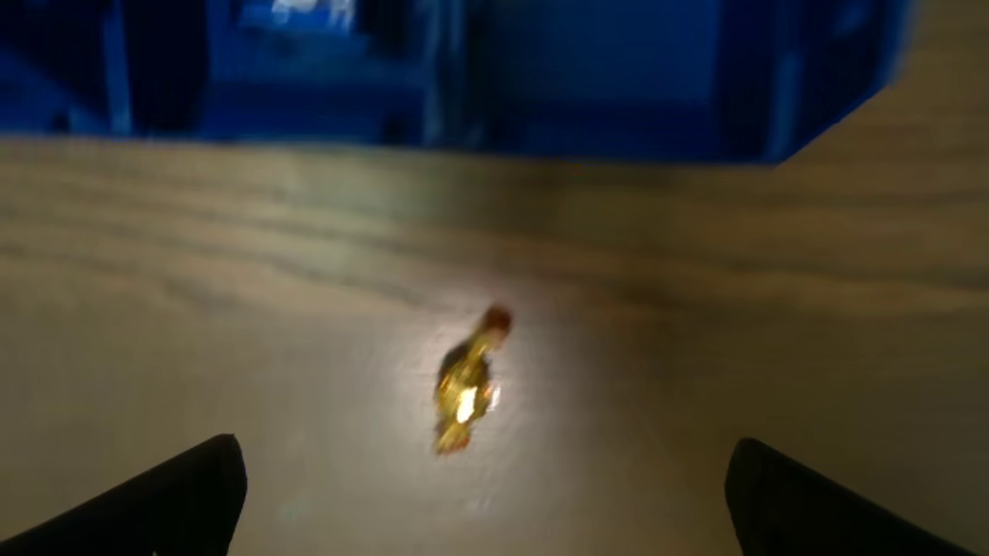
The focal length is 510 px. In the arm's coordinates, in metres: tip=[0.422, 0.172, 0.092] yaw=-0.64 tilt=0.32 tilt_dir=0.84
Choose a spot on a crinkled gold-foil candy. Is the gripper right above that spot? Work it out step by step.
Crinkled gold-foil candy: at (469, 386)
Spot straight below the gripper: (487, 312)
Offset right in the picture ≈ -0.007 m
Offset up in the picture ≈ -0.028 m
Picture right, in the arm's axes = (cos(yaw), sin(yaw)) = (cos(-0.64), sin(-0.64)) = (0.802, -0.597)
Picture up, in the arm's axes = (-sin(yaw), cos(yaw)) = (0.597, 0.802)
Move = offset right * picture right + offset up * picture up = -0.007 * (0.802, -0.597) + (-0.028) * (0.597, 0.802) = (-0.022, -0.018) m
Target = tip + move = (0.422, 0.172) + (-0.022, -0.018) = (0.400, 0.154) m
Length of the move = sqrt((-0.022)^2 + (-0.018)^2) = 0.028 m
Lined up (within 0.02 m)? 0.028 >= 0.02, so no
